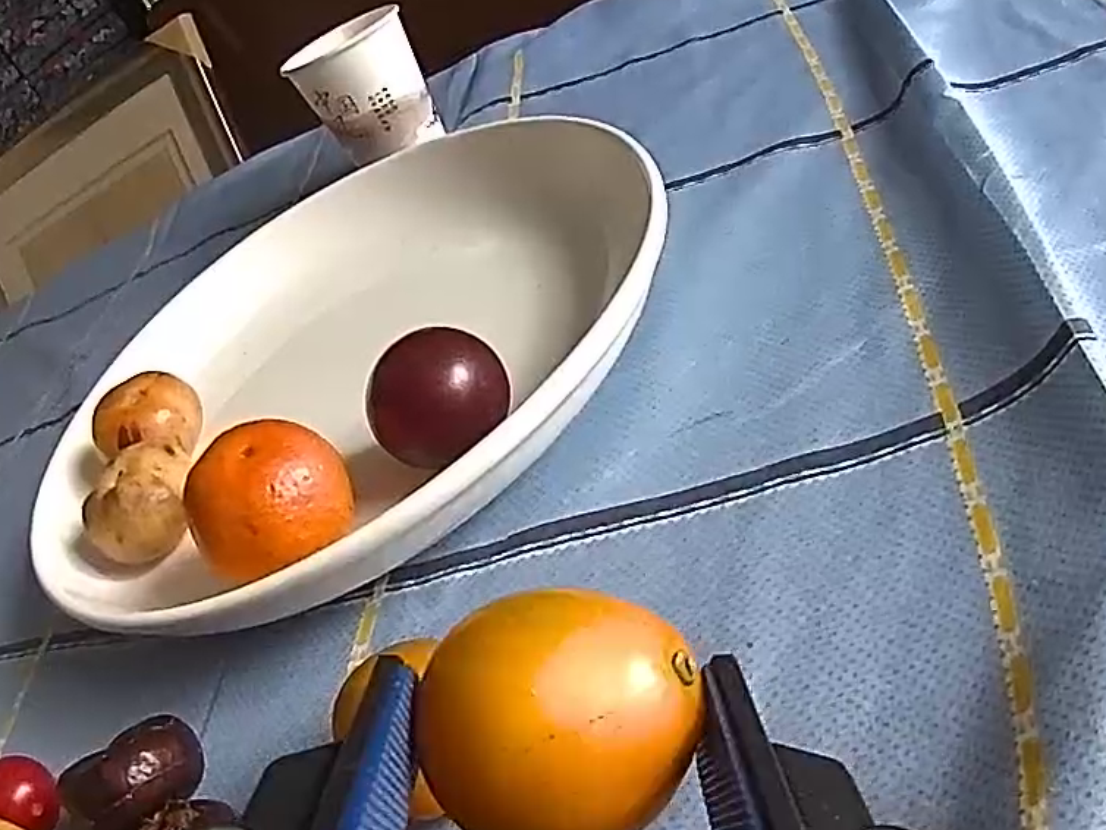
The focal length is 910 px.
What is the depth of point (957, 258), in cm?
23.6
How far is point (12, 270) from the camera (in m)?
1.404
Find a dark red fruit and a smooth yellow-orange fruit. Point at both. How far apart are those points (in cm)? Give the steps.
Dark red fruit: at (439, 396), depth ≈ 23.6 cm
Smooth yellow-orange fruit: at (564, 723), depth ≈ 10.6 cm
Offset across the image ≈ 5.7 cm
Depth offset = 23.6 − 10.6 = 13.0 cm
Total distance = √(offset across the image² + depth offset²) = √(5.7² + 13.0²) = 14.2 cm
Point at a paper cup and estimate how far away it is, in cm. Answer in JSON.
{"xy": [365, 85], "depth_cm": 44.4}
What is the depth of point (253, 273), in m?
0.395
